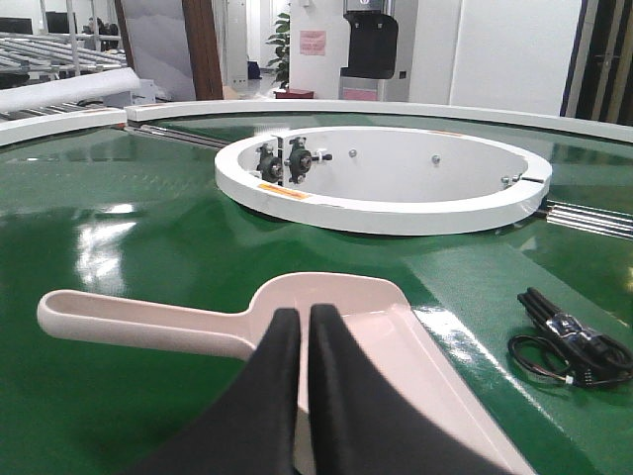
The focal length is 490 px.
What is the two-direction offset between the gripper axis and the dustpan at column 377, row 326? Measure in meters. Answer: 0.071 meters right; 0.181 meters down.
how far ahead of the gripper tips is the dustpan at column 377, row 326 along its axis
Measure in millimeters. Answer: 267 millimeters.
